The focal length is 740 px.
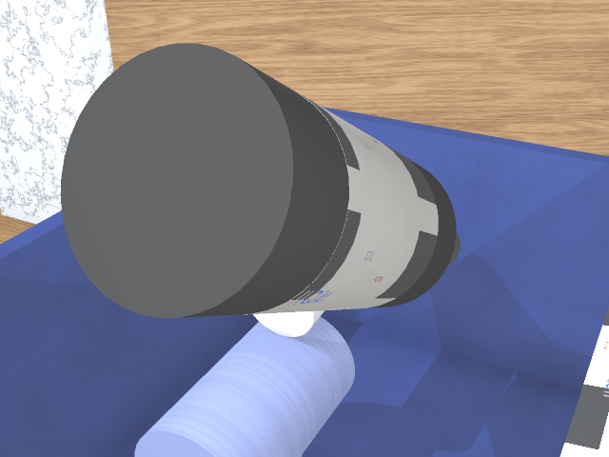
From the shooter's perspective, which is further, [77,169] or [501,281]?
[501,281]

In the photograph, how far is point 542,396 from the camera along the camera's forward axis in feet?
1.64

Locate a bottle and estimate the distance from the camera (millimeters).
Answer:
[243,196], 192 millimeters

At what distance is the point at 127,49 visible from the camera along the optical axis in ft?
9.73

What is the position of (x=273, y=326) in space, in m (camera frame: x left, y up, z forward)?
(0.017, -0.052, 0.394)

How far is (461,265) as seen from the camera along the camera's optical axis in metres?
0.51

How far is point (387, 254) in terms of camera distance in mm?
268

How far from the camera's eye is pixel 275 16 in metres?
2.92

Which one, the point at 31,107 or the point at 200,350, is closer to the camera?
the point at 200,350

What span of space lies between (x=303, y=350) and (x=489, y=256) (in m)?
0.17

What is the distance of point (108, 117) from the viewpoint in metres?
0.21

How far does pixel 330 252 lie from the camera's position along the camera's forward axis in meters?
0.22

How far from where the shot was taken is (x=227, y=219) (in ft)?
0.63

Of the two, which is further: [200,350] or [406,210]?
[200,350]

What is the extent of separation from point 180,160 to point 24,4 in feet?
7.64

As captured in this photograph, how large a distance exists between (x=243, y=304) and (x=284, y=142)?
0.05m

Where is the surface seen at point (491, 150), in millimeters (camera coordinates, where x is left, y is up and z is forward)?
(-117, 49, 461)

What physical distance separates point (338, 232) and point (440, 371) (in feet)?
1.09
